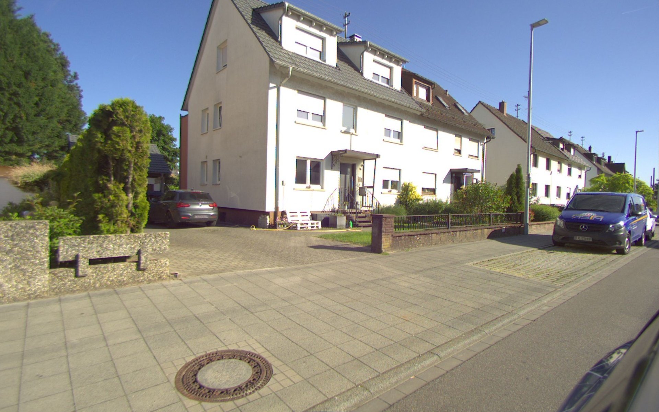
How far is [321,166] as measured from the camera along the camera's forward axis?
15119mm

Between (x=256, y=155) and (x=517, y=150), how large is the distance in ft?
90.7

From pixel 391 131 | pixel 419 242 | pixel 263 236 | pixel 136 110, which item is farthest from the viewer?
pixel 391 131

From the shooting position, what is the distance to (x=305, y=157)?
14.5m

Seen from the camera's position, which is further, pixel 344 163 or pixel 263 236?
pixel 344 163

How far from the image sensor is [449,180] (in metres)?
21.9

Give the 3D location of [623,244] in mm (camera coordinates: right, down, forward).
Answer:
(8772, 1214, 10014)

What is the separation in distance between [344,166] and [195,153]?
28.3 feet

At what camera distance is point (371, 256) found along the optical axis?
7.94m

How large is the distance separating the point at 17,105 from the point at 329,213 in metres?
27.3

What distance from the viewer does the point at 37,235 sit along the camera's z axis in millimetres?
4192

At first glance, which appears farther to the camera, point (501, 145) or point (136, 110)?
point (501, 145)

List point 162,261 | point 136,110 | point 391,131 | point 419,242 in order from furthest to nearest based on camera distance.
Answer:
1. point 391,131
2. point 419,242
3. point 162,261
4. point 136,110

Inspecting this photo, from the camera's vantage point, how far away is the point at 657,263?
8481 millimetres

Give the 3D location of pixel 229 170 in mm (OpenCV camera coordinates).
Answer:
(-4397, -1409, 15657)

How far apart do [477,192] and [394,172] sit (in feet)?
16.2

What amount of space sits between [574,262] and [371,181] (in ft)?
30.8

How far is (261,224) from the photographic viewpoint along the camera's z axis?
44.8ft

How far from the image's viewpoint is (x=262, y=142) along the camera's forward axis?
13438mm

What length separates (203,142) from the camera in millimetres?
18000

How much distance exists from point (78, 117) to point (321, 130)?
94.2ft

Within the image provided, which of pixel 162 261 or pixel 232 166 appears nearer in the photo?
pixel 162 261

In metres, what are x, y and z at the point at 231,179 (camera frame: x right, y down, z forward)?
(-4.23, -1.01, 15.44)
